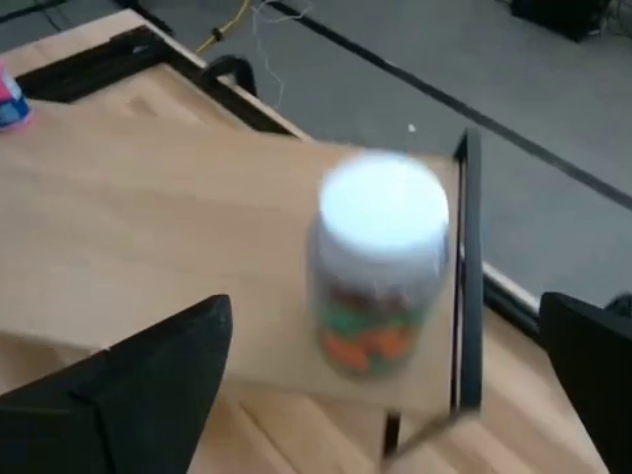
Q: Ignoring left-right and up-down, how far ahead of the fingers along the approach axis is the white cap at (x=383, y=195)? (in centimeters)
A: 7.0
